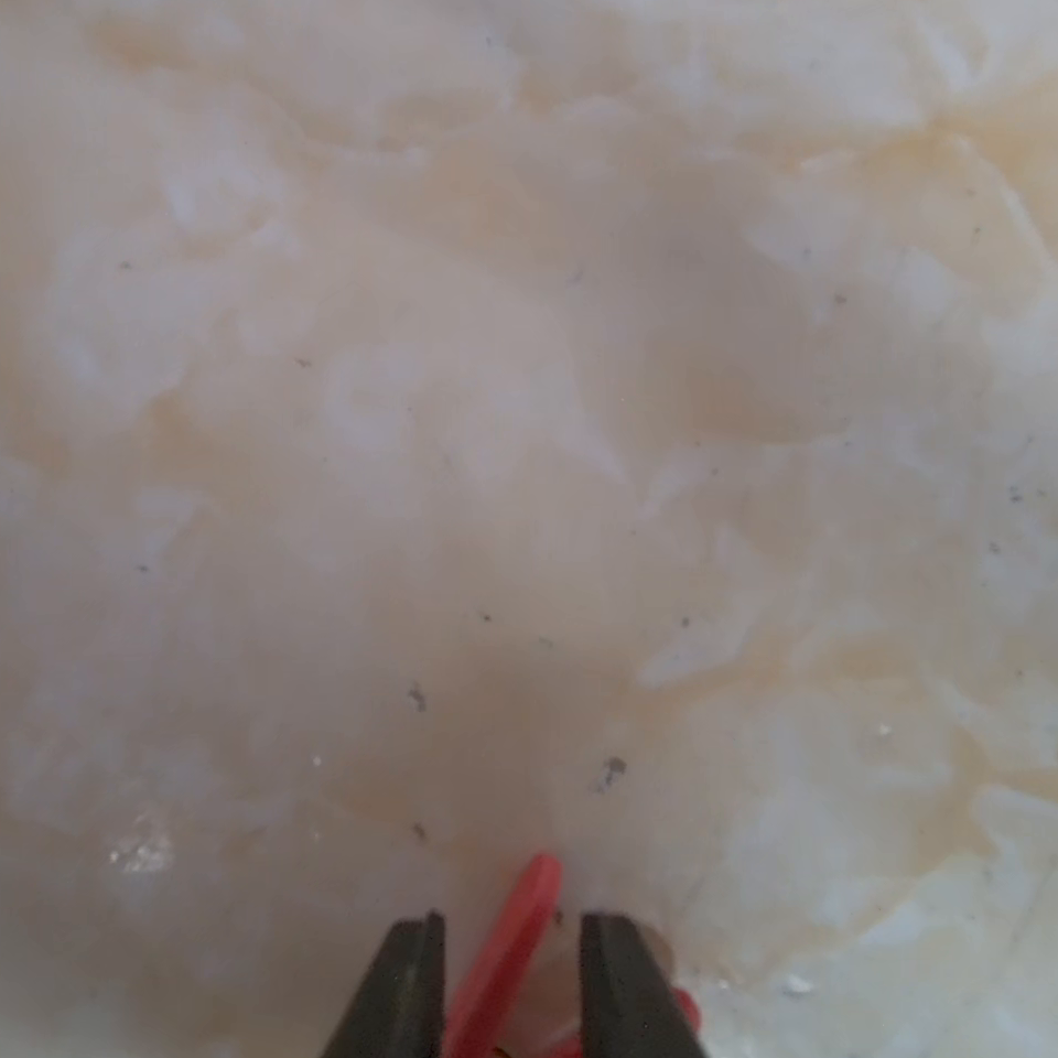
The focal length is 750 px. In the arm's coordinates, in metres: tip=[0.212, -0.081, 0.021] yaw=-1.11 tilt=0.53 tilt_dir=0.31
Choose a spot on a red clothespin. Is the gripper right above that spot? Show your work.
Red clothespin: at (508, 962)
Going straight down, the gripper lands at: (498, 905)
Offset right in the image ~ 0.001 m
Offset up in the image ~ -0.007 m
Image right, in the arm's axes = (cos(yaw), sin(yaw)) = (cos(-1.11), sin(-1.11)) = (0.445, -0.896)
Image up, in the arm's axes = (-sin(yaw), cos(yaw)) = (0.896, 0.445)
Move = offset right * image right + offset up * image up = 0.001 * (0.445, -0.896) + (-0.007) * (0.896, 0.445) = (-0.006, -0.004) m
Goal = tip + move = (0.212, -0.081) + (-0.006, -0.004) = (0.206, -0.085) m
Length of the move = sqrt((-0.006)**2 + (-0.004)**2) = 0.007 m
Lined up (within 0.02 m)? 0.007 < 0.02, so yes
